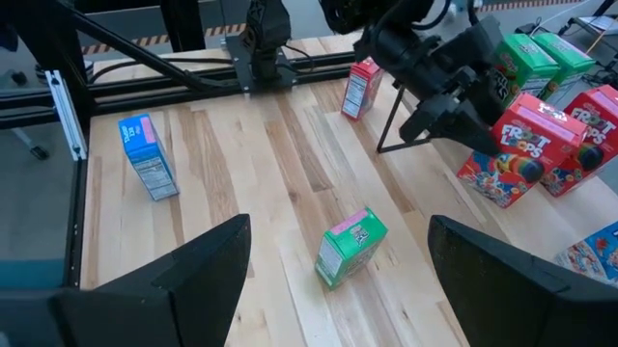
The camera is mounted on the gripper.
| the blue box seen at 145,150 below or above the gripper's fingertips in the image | above |
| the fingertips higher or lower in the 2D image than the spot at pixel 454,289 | higher |
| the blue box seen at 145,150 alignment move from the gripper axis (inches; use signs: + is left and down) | [+9.6, +2.5] |
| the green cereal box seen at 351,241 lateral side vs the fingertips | right |
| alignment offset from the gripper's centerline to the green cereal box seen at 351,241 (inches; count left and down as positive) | [-1.3, +5.9] |
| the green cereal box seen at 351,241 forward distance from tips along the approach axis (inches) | 8.9 |
